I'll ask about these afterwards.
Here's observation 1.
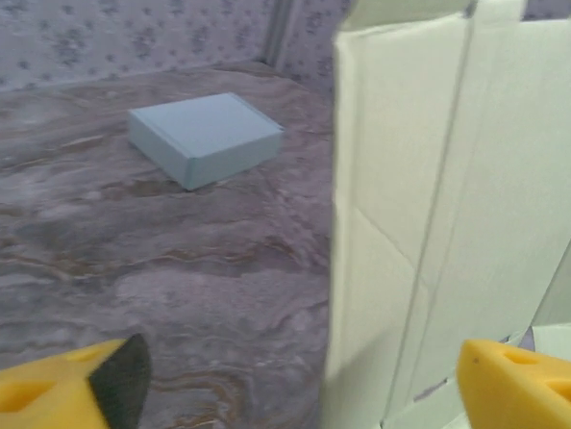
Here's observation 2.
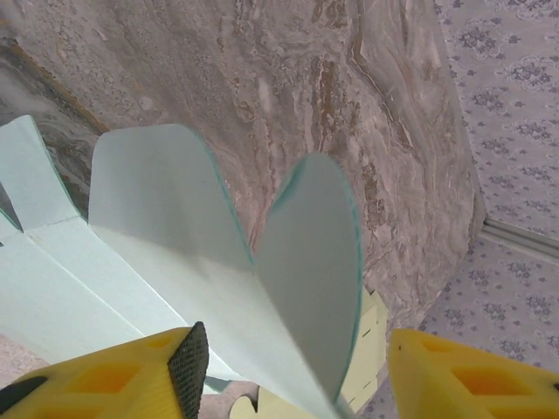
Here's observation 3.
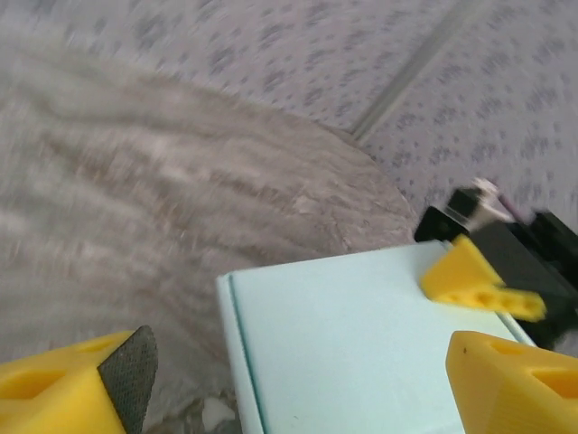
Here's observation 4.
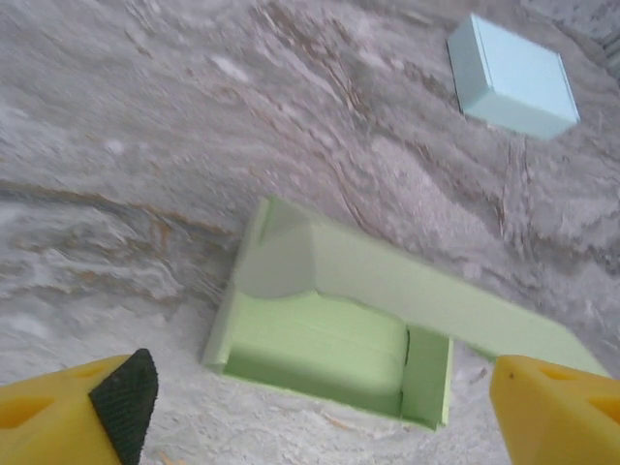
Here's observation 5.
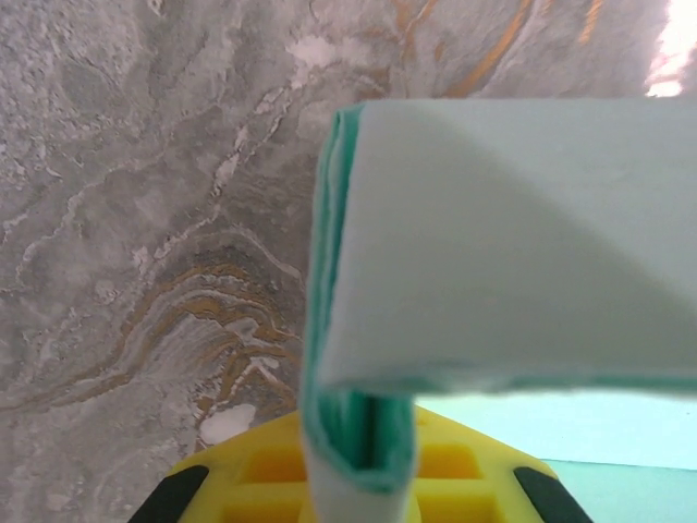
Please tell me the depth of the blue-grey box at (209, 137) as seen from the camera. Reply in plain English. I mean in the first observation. Looks like 0.416 m.
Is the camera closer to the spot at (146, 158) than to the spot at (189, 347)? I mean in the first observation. No.
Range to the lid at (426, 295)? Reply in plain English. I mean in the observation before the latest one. Estimated at 0.135 m.
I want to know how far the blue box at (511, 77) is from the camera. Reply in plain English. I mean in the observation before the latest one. Close to 0.410 m.
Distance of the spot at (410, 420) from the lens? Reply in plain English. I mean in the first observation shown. The depth is 0.157 m.
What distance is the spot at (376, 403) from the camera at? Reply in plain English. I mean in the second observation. Maybe 0.780 m.
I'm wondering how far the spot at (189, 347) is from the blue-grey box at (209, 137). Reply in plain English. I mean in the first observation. Just about 0.231 m.
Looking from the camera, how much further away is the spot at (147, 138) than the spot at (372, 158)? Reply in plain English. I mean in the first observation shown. Roughly 0.337 m.
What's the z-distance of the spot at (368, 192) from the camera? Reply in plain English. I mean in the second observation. Maybe 0.493 m.
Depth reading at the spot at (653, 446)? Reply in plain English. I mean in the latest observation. Roughly 0.113 m from the viewpoint.
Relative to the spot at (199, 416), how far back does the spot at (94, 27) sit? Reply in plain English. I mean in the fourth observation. 0.047 m behind.
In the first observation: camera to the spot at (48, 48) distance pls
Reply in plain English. 0.478 m.
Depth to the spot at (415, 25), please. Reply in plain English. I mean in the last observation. 0.083 m.
